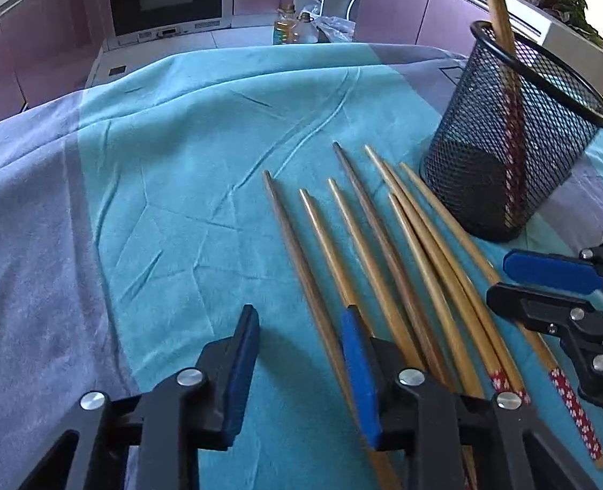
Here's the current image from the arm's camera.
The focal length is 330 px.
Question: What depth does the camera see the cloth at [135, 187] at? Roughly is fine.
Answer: 15 cm

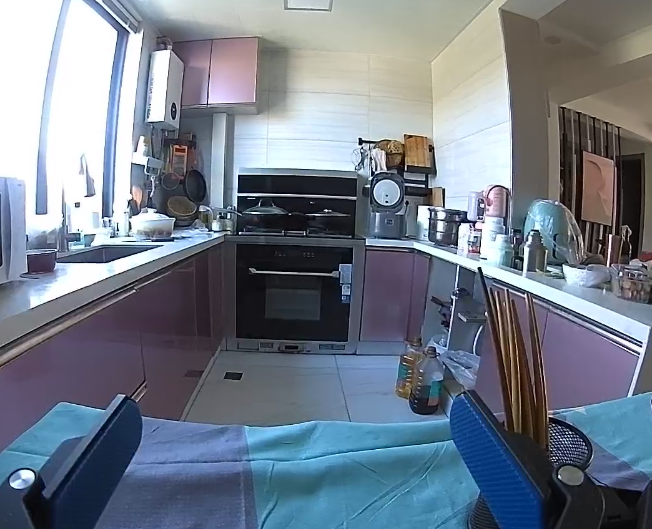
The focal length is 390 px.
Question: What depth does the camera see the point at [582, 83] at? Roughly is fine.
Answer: 241 cm

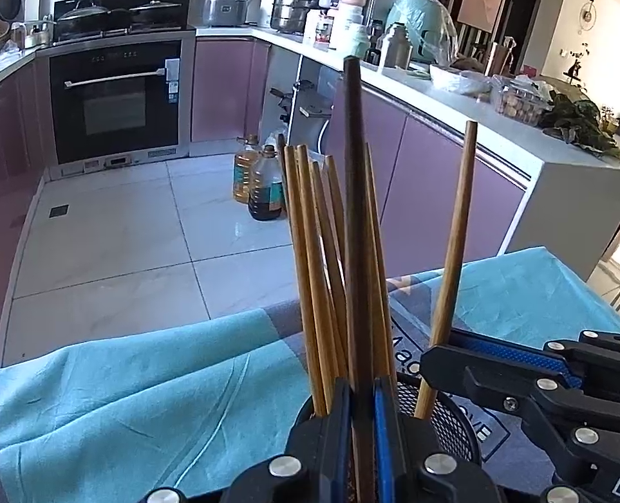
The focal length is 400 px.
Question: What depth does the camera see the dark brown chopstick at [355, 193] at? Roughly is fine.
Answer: 11 cm

